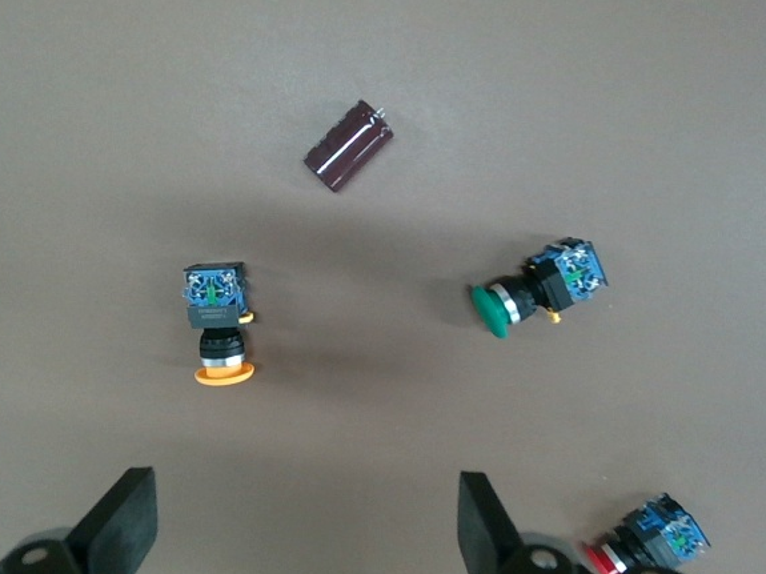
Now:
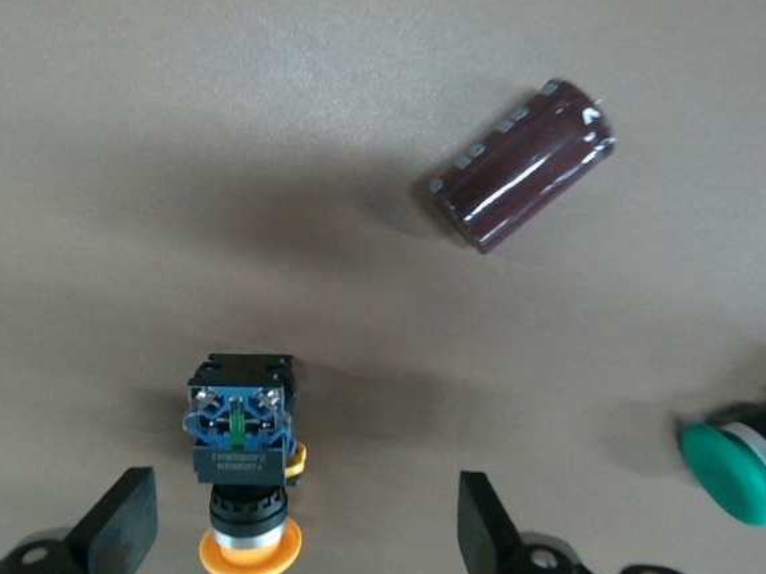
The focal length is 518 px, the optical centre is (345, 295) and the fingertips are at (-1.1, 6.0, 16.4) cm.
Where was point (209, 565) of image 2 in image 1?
[200, 379]
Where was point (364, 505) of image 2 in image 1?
[292, 354]
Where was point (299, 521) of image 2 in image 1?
[254, 366]
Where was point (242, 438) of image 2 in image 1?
[214, 300]
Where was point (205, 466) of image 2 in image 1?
[195, 317]
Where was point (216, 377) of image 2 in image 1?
[198, 267]
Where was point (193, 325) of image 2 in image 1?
[186, 246]
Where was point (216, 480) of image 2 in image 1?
[201, 326]
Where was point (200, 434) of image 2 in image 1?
[191, 299]
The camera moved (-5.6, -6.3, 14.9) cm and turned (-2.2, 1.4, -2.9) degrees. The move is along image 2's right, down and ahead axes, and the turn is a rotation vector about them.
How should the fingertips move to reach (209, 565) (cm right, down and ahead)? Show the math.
In image 1: (200, 379)
Lens distortion: small
Without the rotation = (200, 379) rotated by (2.2, -1.4, 2.9) degrees = (183, 351)
Disparity in y = 351 - 565 = -214 px
Pixels from centre = 351 - 295 = 56 px
Depth = (focal length × move down - pixels from centre × move ahead) / disparity = (518 × (-6.3) - 56 × 14.9) / (-214) = (-3263.4 - 834.4) / (-214) = -4097.8 / (-214) = 19.1 cm
Right of the camera ≈ -5.1 cm
Down from the camera ≈ 10.1 cm
Offset = (right, down, depth) - fingertips = (-5.1, 10.1, 19.1) - (-1.1, 6.0, 16.4) = (-4.0, 4.1, 2.7) cm
Between the fingers? no
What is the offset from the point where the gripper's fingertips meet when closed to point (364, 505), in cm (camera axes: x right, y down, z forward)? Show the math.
In image 1: (292, 354)
Lens distortion: small
Without the rotation = (292, 354) rotated by (2.2, -1.4, 2.9) degrees = (277, 331)
Disparity in y = 331 - 505 = -174 px
Pixels from centre = 331 - 295 = 36 px
Depth = (focal length × move down - pixels from centre × move ahead) / disparity = (518 × (-6.3) - 36 × 14.9) / (-174) = (-3263.4 - 536.4) / (-174) = -3799.8 / (-174) = 21.8 cm
Right of the camera = (x - centre x) × depth / focal length = (364 - 345) × 21.8 / 518 = 0.8 cm
Down from the camera = (y - centre y) × depth / focal length = (505 - 295) × 21.8 / 518 = 8.8 cm
Offset = (right, down, depth) - fingertips = (0.8, 8.8, 21.8) - (-1.1, 6.0, 16.4) = (1.9, 2.8, 5.4) cm
Between the fingers? no
